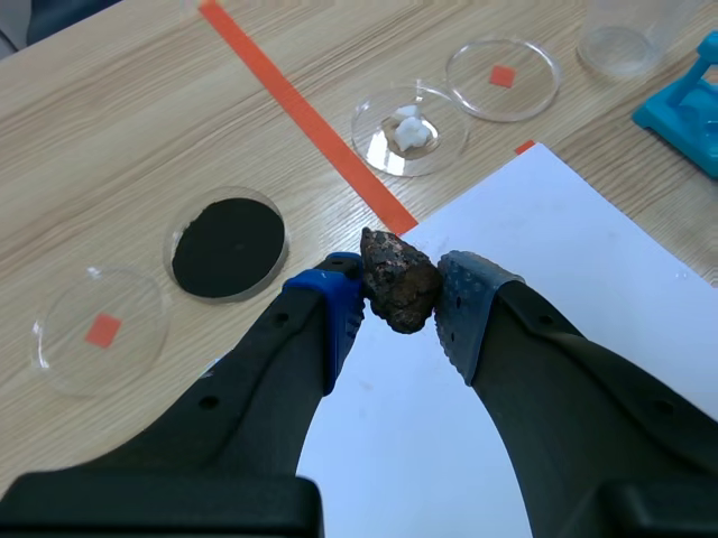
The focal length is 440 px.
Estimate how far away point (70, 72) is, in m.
0.400
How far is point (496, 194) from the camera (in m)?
0.320
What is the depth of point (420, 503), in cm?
24.2
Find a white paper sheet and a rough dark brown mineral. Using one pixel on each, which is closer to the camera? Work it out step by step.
White paper sheet: at (405, 456), depth ≈ 25.2 cm
Rough dark brown mineral: at (402, 283), depth ≈ 13.5 cm
Depths: 13.5 < 25.2
Closer: rough dark brown mineral
